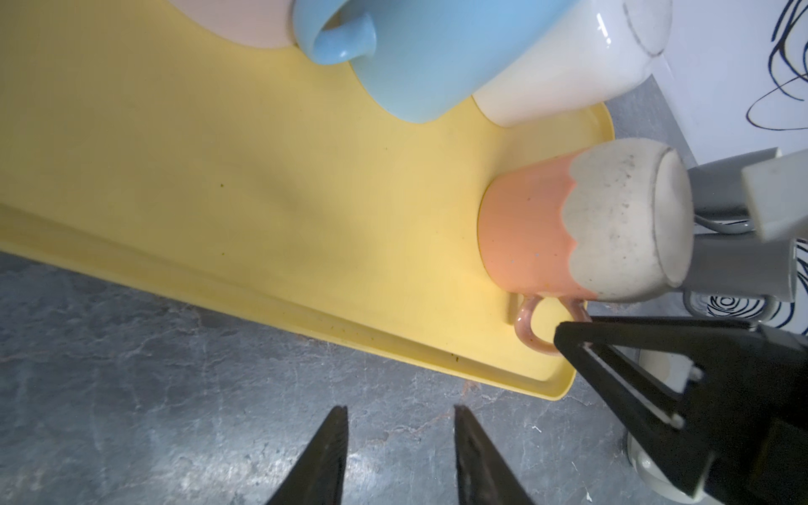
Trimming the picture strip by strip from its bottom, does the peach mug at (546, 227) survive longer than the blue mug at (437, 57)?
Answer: no
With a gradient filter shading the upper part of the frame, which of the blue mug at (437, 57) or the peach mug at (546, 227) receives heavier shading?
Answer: the blue mug
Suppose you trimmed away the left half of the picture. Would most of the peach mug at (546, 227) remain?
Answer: yes
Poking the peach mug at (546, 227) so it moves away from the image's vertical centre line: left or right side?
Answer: left
